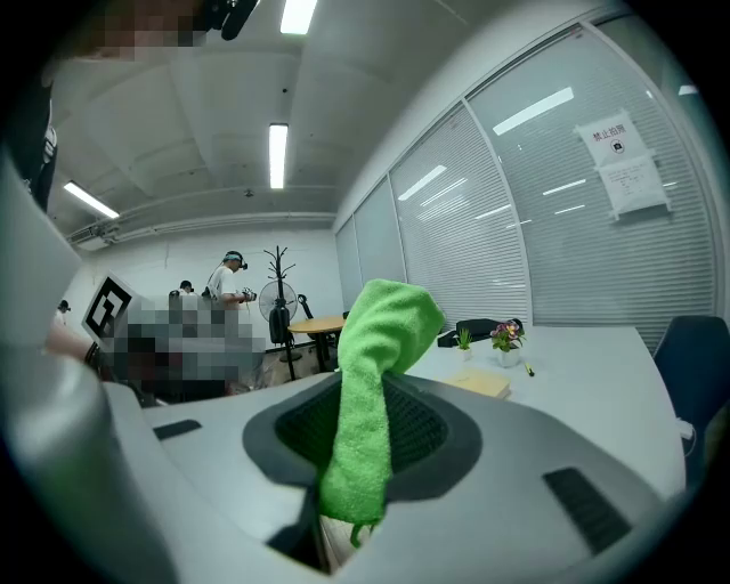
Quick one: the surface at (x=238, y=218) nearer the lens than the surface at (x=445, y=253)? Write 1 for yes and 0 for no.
0
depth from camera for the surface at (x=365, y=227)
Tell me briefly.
Depth: 2.40 meters.
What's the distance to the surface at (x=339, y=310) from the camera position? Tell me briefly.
Roughly 3.65 meters.
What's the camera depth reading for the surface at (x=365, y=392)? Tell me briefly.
I'd estimate 0.09 meters.
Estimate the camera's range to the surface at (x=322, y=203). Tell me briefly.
I'd estimate 3.55 meters.
